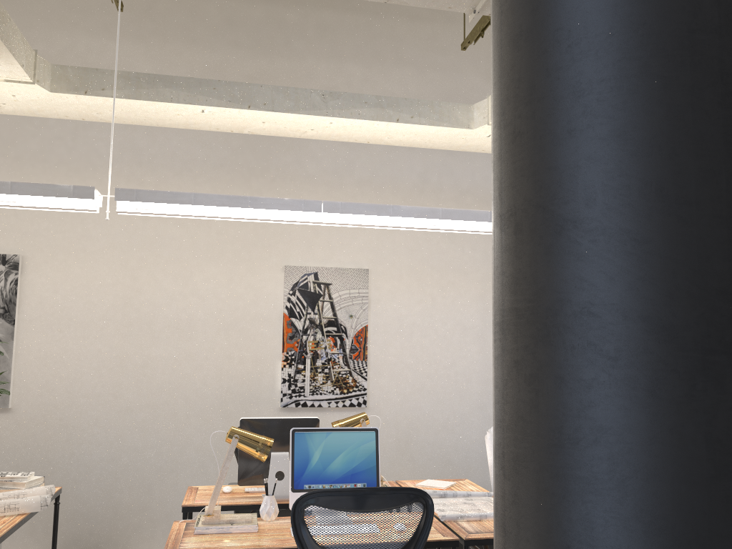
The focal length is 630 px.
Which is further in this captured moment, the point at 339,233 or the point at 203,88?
the point at 339,233

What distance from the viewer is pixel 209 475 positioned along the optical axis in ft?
16.8

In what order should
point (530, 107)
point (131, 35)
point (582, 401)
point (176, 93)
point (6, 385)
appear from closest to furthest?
point (582, 401) < point (530, 107) < point (176, 93) < point (6, 385) < point (131, 35)

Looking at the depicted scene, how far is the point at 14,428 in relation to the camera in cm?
487

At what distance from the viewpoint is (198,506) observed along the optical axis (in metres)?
3.64

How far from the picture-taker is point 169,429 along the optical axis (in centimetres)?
509

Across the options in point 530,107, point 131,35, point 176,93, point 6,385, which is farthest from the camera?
point 131,35

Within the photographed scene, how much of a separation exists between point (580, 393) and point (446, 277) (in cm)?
467

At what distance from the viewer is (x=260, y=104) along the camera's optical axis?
156 inches

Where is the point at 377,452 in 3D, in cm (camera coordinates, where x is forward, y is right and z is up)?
(343, 6, -91)

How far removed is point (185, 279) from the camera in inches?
206

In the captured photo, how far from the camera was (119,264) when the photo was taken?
5.14 metres

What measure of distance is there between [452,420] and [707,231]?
4740mm

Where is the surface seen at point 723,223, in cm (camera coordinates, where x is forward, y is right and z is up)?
(101, 57, 10)

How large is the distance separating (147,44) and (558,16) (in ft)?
16.4

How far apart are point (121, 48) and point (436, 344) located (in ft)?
12.1

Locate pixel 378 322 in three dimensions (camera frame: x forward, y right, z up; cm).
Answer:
(552, 11, -33)

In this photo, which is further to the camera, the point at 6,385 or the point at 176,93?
the point at 6,385

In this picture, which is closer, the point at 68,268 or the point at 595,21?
the point at 595,21

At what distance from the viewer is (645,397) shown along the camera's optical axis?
992mm

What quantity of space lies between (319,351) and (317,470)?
2049mm

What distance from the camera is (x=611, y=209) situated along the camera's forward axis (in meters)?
1.04

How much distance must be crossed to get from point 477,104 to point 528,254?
130 inches
